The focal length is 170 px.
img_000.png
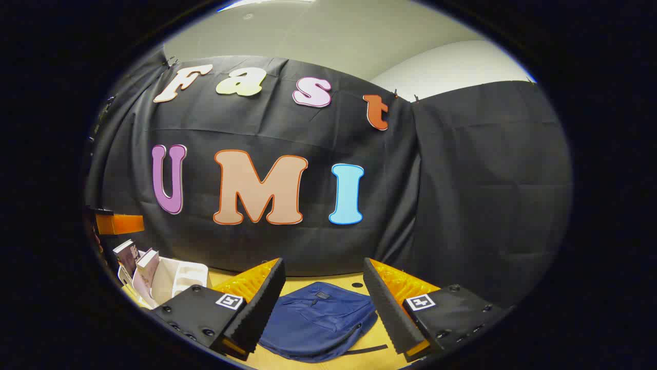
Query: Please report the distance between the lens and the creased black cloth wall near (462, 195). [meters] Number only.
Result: 0.717
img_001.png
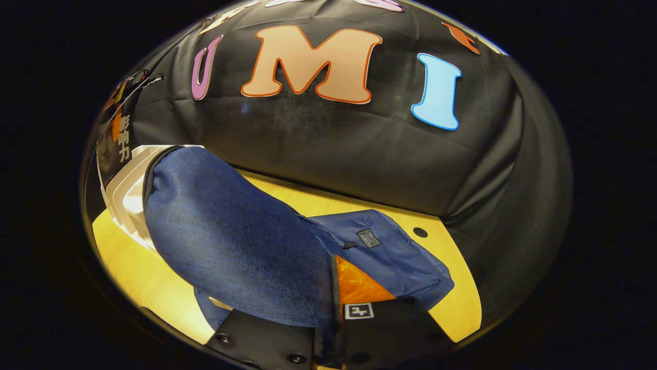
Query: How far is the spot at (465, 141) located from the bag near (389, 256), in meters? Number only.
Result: 0.525
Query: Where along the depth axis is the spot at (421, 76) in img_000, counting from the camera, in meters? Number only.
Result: 1.149
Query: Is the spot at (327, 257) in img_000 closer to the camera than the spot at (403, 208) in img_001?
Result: no
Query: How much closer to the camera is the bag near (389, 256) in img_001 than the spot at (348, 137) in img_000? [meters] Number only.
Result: 0.574
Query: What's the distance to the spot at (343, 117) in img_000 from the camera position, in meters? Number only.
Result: 0.773
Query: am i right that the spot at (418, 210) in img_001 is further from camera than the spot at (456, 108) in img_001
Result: yes
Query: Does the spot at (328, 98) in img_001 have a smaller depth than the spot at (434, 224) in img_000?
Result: yes
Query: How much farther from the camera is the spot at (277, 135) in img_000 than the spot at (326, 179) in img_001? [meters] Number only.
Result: 0.088
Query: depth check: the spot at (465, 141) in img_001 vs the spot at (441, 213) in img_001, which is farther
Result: spot at (441, 213) in img_001
